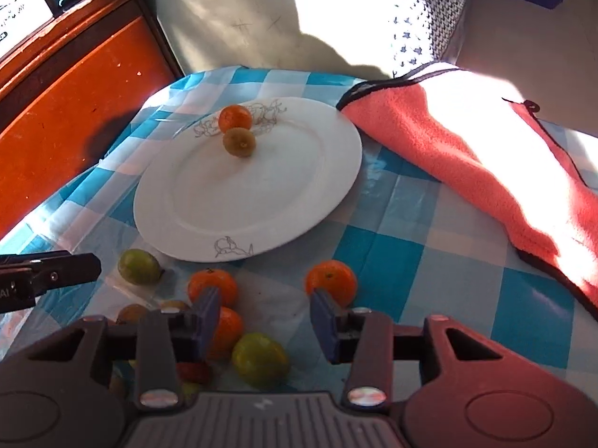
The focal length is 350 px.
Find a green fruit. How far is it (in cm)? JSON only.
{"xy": [260, 360], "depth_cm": 17.3}
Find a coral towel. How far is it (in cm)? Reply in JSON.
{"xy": [447, 121], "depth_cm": 24.1}
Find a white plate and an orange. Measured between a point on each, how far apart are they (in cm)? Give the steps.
White plate: at (202, 204), depth ≈ 29.4 cm
Orange: at (334, 277), depth ≈ 19.3 cm
Offset in the image plane ≈ 10.0 cm
Depth offset = 29.4 - 19.3 = 10.1 cm
Distance = √(offset in the image plane² + depth offset²) = √(10.0² + 10.1²) = 14.2 cm
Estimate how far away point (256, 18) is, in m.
0.371
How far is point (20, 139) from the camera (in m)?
0.332
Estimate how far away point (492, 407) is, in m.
0.047
